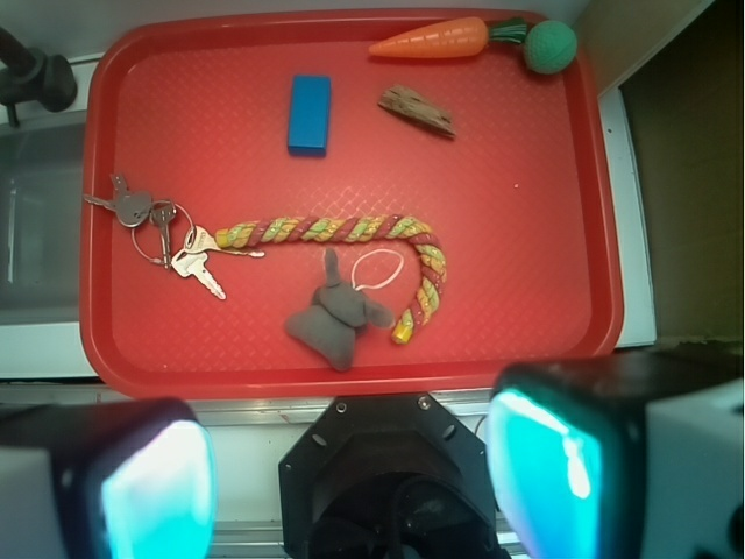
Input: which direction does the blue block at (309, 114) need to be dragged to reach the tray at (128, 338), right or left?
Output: left
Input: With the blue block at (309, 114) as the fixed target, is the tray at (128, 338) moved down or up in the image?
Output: up
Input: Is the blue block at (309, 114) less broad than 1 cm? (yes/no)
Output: no
